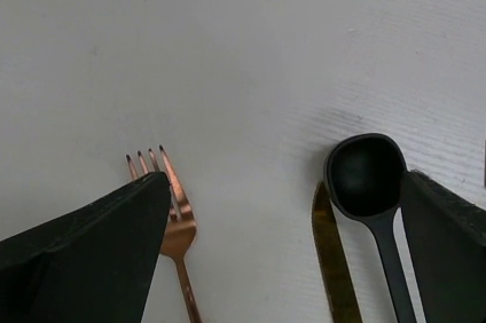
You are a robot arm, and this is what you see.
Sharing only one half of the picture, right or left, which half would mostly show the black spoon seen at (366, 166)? Right.
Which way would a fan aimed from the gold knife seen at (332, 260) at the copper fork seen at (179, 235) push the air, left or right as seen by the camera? Left.
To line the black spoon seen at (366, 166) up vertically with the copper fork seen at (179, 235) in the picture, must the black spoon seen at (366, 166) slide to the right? No.
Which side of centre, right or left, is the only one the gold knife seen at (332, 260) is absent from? Left.
